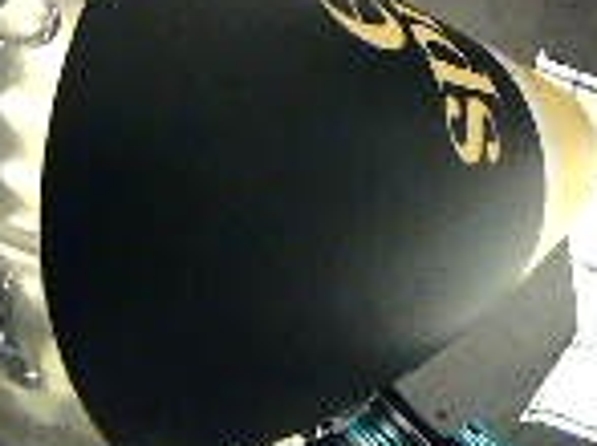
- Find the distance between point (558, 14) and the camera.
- 13.5 centimeters
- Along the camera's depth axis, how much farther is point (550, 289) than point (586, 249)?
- 3.0 centimeters
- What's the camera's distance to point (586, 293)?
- 15.4 centimeters
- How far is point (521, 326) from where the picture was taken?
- 20.3 centimeters
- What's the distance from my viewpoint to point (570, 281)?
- 17.1 centimeters
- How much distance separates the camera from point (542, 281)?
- 18.7 centimeters
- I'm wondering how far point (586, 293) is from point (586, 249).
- 3.0 centimeters
